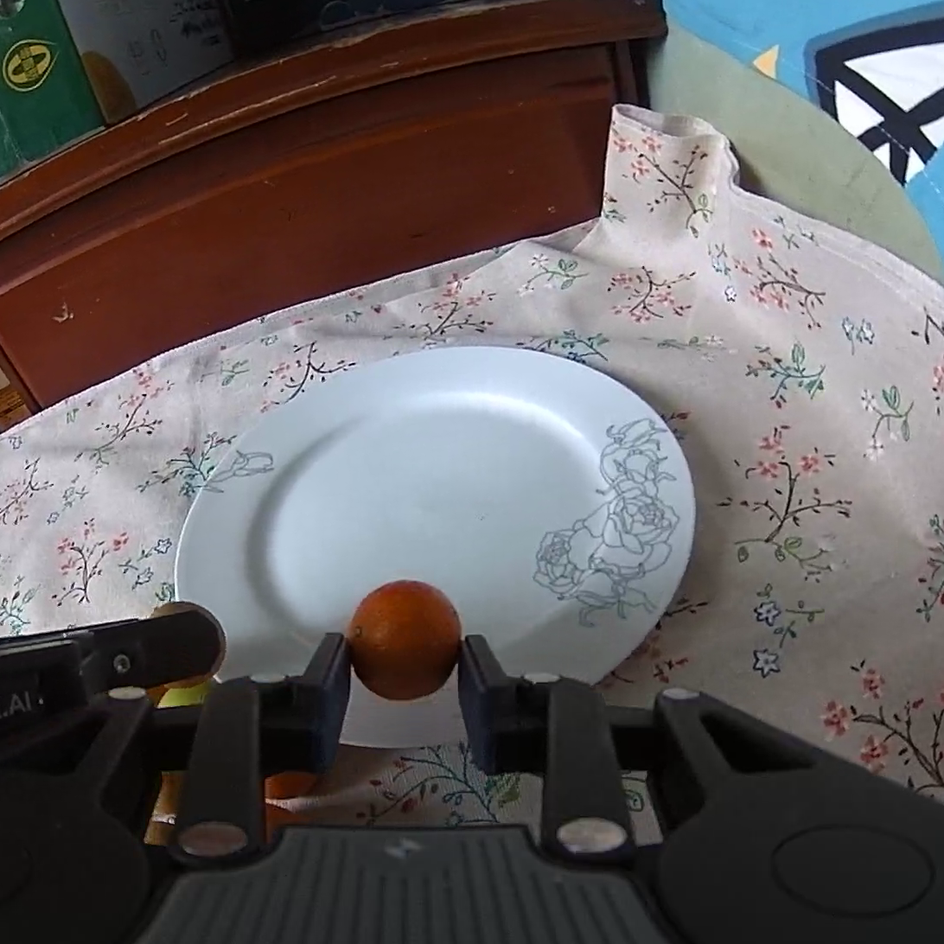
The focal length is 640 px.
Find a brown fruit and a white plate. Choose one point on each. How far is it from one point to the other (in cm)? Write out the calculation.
Brown fruit: at (402, 633), depth ≈ 14.0 cm
White plate: at (518, 481), depth ≈ 25.7 cm
Gap across the image ≈ 6.0 cm
Depth gap = 25.7 - 14.0 = 11.7 cm
Total distance = √(gap across the image² + depth gap²) = √(6.0² + 11.7²) = 13.1 cm
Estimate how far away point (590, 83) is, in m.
0.306
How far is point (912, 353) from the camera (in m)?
0.173
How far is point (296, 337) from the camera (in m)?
0.371
